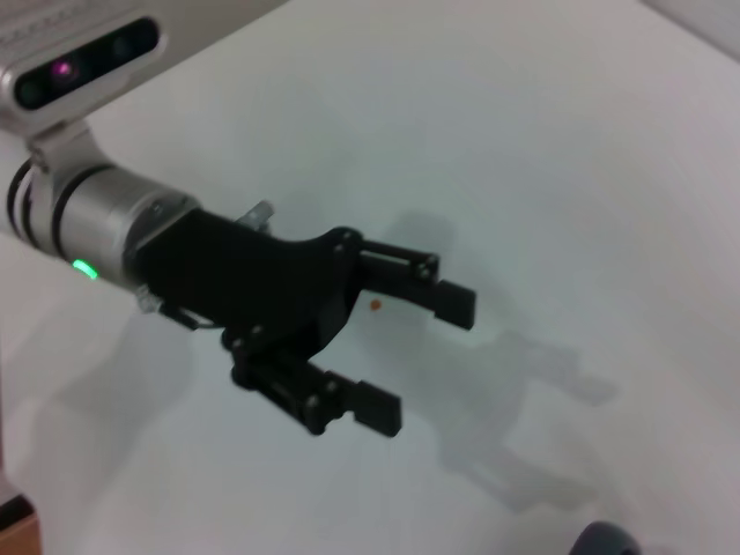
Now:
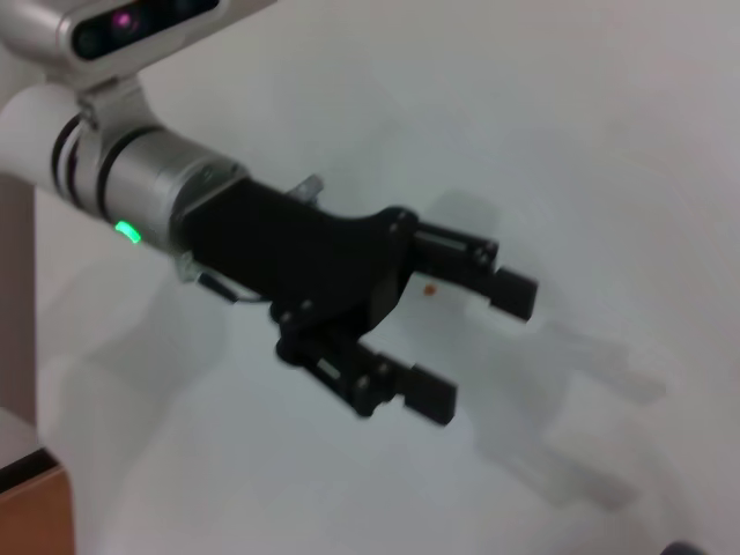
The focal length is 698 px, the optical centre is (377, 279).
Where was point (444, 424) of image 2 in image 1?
[392, 437]
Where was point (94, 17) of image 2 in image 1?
[34, 69]
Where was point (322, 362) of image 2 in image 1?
[275, 384]
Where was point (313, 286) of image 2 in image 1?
[262, 310]
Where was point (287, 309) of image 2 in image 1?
[238, 335]
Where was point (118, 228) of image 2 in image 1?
[75, 266]
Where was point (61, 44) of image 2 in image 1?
[4, 96]
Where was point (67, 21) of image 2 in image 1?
[8, 74]
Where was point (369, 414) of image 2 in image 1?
[321, 431]
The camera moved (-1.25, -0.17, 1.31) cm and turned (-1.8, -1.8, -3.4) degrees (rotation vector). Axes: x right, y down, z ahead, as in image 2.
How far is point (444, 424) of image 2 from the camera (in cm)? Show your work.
Match in image 1: (392, 437)
Lens distortion: small
Without the rotation = (392, 437) rotated by (1.8, 1.8, 3.4) degrees = (405, 416)
Disparity in x = 405 − 444 = -39 px
Pixels from centre = 405 − 377 = 28 px
Depth = (focal length × move right − pixels from centre × move ahead) / disparity = (698 × (-1.25) − 28 × 1.31) / (-39) = (-872.5 − 36.68) / (-39) = -909.18 / (-39) = 23.3 cm
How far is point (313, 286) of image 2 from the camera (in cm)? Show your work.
Match in image 1: (262, 310)
Lens distortion: small
Without the rotation = (262, 310) rotated by (1.8, 1.8, 3.4) degrees = (284, 282)
Disparity in x = 284 − 313 = -29 px
Pixels from centre = 284 − 377 = -93 px
Depth = (focal length × move right − pixels from centre × move ahead) / disparity = (698 × (-1.25) − (-93) × 1.31) / (-29) = (-872.5 − (-121.83)) / (-29) = -750.67 / (-29) = 25.9 cm
